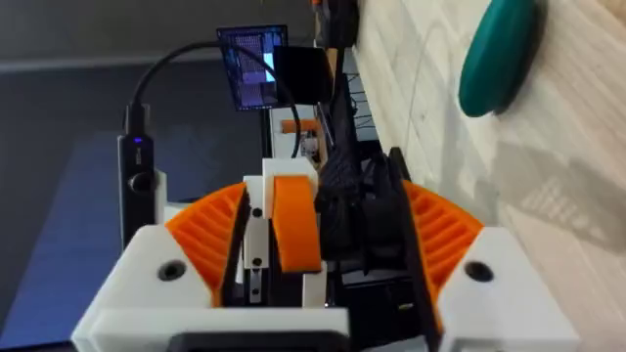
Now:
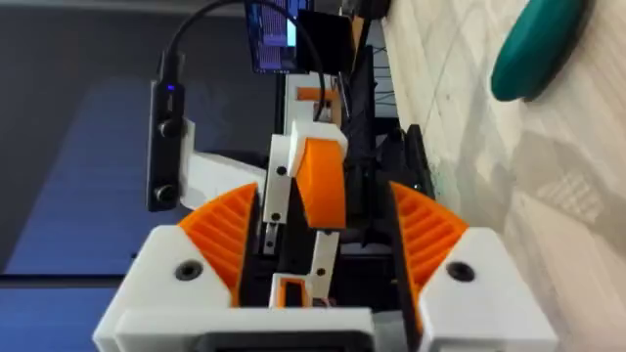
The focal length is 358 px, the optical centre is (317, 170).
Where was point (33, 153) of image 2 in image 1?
[19, 215]
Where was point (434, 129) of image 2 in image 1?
[414, 150]
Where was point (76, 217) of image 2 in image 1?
[67, 277]
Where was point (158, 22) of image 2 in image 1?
[139, 72]
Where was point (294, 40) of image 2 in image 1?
[273, 75]
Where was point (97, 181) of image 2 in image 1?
[87, 236]
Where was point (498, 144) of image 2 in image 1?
[476, 159]
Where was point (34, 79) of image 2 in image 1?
[17, 141]
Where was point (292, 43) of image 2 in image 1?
[271, 78]
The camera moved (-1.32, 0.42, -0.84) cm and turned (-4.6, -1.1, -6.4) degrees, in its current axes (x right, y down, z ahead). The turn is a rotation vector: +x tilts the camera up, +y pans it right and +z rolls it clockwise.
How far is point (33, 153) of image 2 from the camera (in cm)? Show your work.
In image 1: (19, 215)
Lens distortion: small
With the camera's turn undone = (19, 215) rotated by (4.6, 1.1, 6.4) degrees = (30, 153)
Disparity in x = 30 - 33 = -3 px, too small to triangulate
Estimated depth ≈ 217.6 cm
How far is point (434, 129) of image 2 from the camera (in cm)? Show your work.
In image 1: (414, 150)
Lens distortion: small
With the camera's turn undone = (414, 150) rotated by (4.6, 1.1, 6.4) degrees = (425, 132)
Disparity in x = 425 - 434 = -9 px, too small to triangulate
Estimated depth ≈ 44.4 cm
